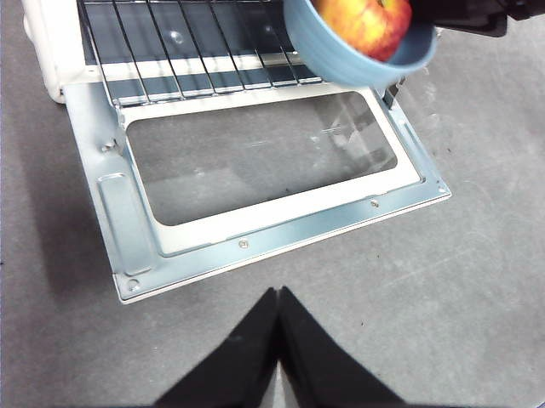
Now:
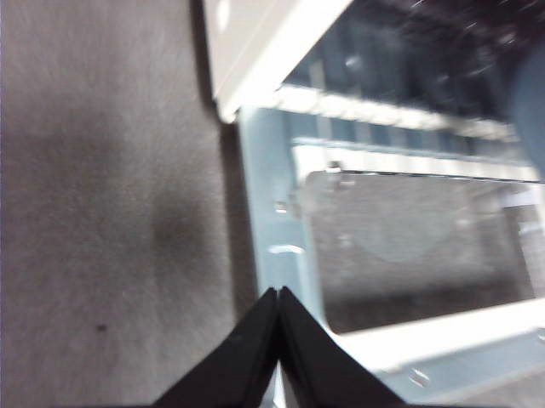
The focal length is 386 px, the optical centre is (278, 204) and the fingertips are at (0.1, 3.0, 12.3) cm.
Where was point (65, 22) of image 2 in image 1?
out of view
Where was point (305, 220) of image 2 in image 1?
[125, 153]
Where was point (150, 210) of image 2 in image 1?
[23, 182]
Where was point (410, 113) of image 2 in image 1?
[225, 60]
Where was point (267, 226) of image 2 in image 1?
[94, 164]
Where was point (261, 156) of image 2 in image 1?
[85, 118]
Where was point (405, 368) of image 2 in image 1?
[230, 239]
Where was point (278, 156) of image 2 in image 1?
[102, 115]
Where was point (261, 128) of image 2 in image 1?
[83, 98]
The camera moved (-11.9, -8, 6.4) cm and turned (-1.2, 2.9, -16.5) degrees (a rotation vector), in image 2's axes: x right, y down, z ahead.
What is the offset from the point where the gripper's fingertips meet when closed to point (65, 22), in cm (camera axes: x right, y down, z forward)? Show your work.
In image 1: out of view, so can't triangulate
Estimated depth: about 22.4 cm
Right of the camera = (x - centre x) * depth / focal length = (65 - 278) * 22.4 / 386 = -12.4 cm
Down from the camera = (y - centre y) * depth / focal length = (22 - 204) * 22.4 / 386 = -10.6 cm
From the fingertips = (right, down, depth) - fingertips = (-12.4, -10.6, 22.4) - (0.1, 3.0, 12.3) = (-12.5, -13.6, 10.1) cm
Would closing now pinch that exact spot? no
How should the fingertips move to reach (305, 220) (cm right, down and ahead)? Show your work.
In image 1: (125, 153)
Lens distortion: small
Corrected for the turn = (125, 153) rotated by (1.2, -2.9, 16.5) degrees = (124, 98)
Disparity in x = 124 - 305 = -181 px
Pixels from centre = 124 - 278 = -154 px
Depth = (focal length * move right - pixels from centre * move ahead) / disparity = (386 * (-11.9) - (-154) * 6.4) / (-181) = (-4593.4 - (-985.6)) / (-181) = -3607.8 / (-181) = 19.9 cm
Right of the camera = (x - centre x) * depth / focal length = (305 - 278) * 19.9 / 386 = 1.4 cm
Down from the camera = (y - centre y) * depth / focal length = (220 - 204) * 19.9 / 386 = 0.8 cm
From the fingertips = (right, down, depth) - fingertips = (1.4, 0.8, 19.9) - (0.1, 3.0, 12.3) = (1.3, -2.2, 7.6) cm
Would closing now pinch that exact spot? no
